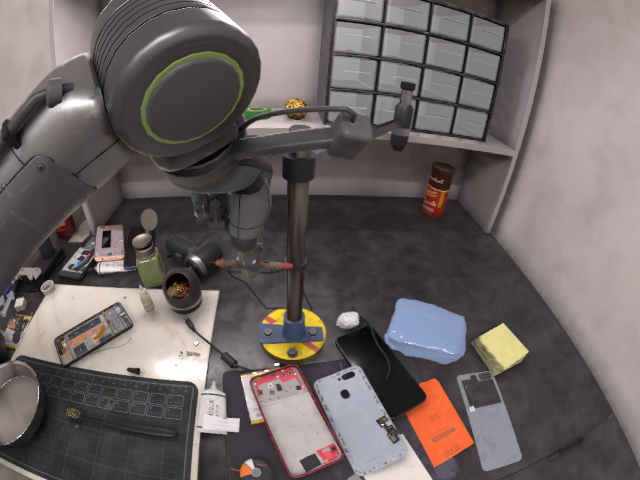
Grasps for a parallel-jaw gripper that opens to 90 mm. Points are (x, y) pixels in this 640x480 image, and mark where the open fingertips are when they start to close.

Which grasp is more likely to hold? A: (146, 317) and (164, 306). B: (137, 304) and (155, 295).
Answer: B

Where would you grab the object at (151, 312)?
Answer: [[134, 305], [158, 293]]

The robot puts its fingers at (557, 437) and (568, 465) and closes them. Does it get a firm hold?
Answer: Yes

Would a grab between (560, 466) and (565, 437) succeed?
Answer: No

